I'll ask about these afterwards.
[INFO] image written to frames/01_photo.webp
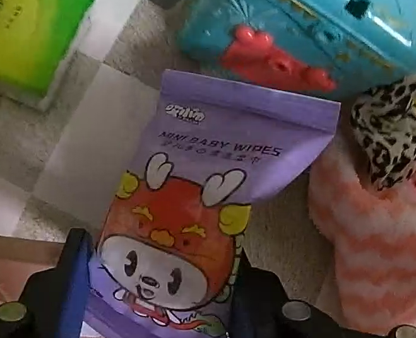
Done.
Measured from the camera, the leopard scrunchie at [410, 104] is 14.0 centimetres away.
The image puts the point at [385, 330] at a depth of 15.2 centimetres.
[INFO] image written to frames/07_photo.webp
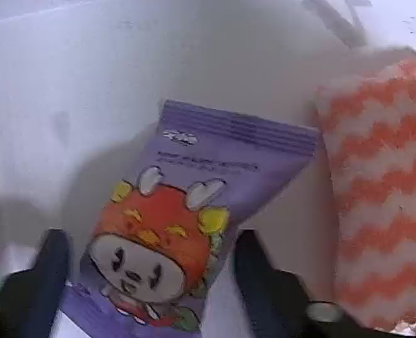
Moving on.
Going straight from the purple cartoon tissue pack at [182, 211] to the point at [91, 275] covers 3.7 centimetres.
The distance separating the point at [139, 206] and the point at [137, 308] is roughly 3.1 centimetres.
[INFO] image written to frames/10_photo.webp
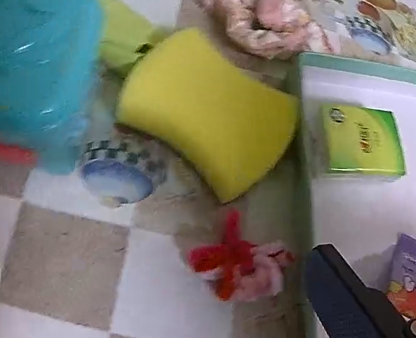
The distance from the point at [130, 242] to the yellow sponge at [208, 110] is 8.5 centimetres.
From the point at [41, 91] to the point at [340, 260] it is 12.3 centimetres.
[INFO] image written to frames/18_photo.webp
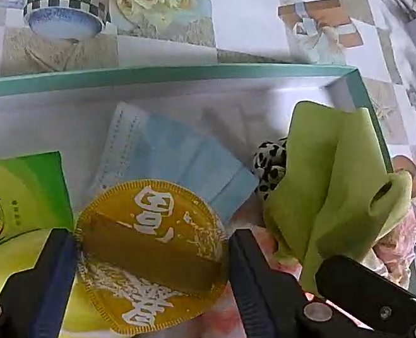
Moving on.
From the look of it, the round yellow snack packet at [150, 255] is 11.4 centimetres from the camera.
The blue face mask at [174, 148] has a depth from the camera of 18.3 centimetres.
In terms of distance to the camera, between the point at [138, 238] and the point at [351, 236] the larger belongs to the point at [351, 236].
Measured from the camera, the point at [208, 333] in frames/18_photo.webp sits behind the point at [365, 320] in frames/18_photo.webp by 3.8 centimetres.
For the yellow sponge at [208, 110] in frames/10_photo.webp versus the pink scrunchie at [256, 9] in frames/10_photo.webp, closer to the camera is the yellow sponge.
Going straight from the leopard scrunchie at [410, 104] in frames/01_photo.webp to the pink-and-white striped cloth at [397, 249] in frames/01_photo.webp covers 5.6 centimetres.
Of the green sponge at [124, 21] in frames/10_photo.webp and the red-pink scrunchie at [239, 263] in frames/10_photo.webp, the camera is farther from the green sponge.
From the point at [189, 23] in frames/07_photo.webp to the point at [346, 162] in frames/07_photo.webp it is 9.3 centimetres.
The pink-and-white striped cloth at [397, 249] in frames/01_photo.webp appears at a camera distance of 13.3 centimetres.
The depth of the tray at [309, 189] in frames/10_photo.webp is 21.1 centimetres.
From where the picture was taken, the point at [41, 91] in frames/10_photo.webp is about 14.0 centimetres away.
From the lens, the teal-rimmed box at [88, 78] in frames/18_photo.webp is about 17.2 centimetres away.
